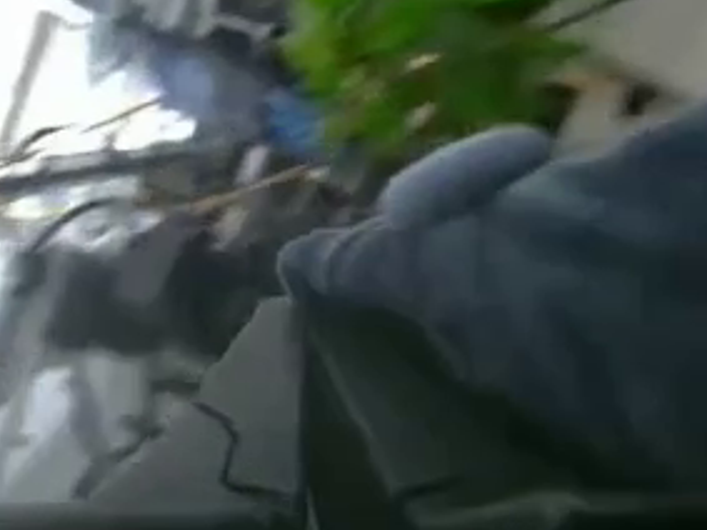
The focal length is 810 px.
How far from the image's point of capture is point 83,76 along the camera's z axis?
319.3cm

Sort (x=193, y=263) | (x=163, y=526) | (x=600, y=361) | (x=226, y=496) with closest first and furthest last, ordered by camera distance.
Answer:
(x=163, y=526) < (x=226, y=496) < (x=600, y=361) < (x=193, y=263)

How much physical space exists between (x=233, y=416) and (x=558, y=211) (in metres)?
0.069

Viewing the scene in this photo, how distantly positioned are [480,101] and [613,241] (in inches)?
12.20

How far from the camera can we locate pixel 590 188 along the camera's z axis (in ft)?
0.412

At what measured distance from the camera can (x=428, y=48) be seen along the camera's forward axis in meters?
0.398

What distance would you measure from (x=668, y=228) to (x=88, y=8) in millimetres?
3210

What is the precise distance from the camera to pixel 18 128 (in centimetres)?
301.6

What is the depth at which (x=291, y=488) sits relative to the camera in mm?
62

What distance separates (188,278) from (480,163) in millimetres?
320

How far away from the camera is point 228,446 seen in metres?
0.066

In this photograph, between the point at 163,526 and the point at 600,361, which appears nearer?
the point at 163,526

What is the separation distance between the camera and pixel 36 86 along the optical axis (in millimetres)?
3035

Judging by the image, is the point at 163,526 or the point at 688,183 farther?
the point at 688,183

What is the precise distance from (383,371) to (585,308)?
0.047 meters

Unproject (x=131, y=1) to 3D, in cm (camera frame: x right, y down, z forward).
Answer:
(-90.1, -106.9, 312.3)

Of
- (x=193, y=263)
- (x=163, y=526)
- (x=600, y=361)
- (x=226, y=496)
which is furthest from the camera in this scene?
(x=193, y=263)

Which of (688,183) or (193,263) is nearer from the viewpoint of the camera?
(688,183)

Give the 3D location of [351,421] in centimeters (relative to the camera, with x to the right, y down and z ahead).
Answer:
(-0.1, 1.5, 7.9)

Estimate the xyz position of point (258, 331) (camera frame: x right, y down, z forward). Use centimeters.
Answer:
(-1.1, 0.7, 9.2)

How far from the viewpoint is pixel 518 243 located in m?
0.122

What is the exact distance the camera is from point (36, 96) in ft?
9.985
